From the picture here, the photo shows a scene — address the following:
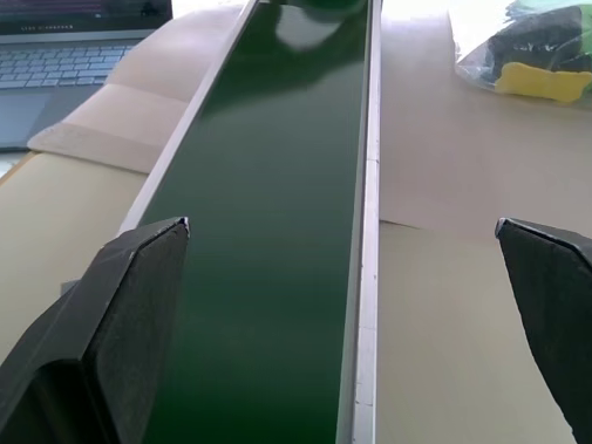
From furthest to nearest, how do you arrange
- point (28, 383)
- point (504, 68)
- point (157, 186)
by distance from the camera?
point (504, 68) → point (157, 186) → point (28, 383)

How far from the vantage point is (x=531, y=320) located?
0.089 metres

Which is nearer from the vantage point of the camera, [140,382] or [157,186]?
[140,382]

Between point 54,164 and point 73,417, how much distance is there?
0.294 metres

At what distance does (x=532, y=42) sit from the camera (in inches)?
13.63

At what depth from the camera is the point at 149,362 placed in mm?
77

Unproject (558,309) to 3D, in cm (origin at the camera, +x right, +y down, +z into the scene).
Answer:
(4.6, 1.5, 7.9)

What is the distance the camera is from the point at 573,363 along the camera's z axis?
0.245ft

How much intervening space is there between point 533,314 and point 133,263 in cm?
7.4

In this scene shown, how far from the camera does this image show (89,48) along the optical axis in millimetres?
741

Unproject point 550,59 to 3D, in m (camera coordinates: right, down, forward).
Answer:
(0.197, -0.127, 0.347)

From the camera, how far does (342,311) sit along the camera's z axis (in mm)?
142

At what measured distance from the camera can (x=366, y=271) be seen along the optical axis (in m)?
0.152

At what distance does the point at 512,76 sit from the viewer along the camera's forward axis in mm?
361

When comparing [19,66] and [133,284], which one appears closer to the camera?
[133,284]

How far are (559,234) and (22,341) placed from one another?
3.46 inches

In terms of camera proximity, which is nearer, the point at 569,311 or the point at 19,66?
the point at 569,311

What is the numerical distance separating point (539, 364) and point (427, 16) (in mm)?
499

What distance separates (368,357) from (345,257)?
0.118 feet

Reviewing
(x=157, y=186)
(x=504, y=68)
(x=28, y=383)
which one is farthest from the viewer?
(x=504, y=68)

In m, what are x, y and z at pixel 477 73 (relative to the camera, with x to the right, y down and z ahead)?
(0.149, -0.123, 0.371)

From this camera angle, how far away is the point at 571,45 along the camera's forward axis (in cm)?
34.1

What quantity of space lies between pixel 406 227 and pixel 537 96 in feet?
0.685
